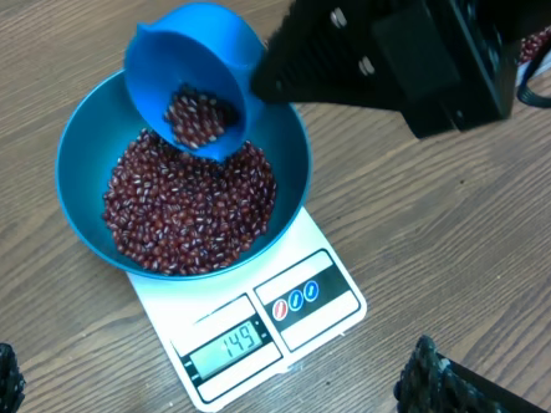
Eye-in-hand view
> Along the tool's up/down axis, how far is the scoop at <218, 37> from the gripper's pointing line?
up 0.067 metres
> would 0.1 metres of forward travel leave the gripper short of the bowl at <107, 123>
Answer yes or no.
yes
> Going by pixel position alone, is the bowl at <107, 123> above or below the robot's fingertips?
above
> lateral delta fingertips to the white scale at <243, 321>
right 0.019 metres
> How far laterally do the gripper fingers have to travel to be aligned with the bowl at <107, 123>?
left 0.083 metres
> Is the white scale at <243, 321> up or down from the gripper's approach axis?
down
